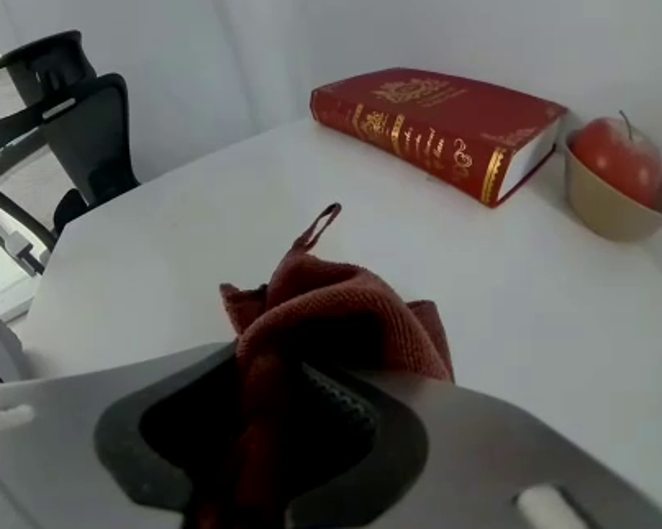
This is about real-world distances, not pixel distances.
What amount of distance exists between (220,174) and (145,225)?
0.112m

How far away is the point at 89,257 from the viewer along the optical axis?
19.4cm

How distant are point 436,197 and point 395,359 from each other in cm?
16.1

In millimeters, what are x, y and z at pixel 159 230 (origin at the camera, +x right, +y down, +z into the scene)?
(-175, -32, 213)

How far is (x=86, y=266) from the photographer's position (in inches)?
7.32

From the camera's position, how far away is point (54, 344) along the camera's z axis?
12.8 centimetres

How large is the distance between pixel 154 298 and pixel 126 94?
796 mm

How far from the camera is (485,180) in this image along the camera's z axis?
0.174 meters

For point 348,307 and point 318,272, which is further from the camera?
point 318,272

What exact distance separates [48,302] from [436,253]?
36.6 cm

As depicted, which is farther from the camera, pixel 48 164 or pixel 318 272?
pixel 48 164

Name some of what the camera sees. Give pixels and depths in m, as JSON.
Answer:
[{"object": "red cloth", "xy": [333, 315], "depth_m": 0.090}]

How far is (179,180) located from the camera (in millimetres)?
274

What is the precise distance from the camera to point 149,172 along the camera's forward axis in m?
1.029

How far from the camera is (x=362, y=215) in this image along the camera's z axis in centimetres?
19.9

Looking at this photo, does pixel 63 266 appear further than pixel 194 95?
No

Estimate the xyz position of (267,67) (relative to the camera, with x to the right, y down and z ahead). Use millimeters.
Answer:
(-194, -702, 695)

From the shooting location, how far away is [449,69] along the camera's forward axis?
0.282 meters
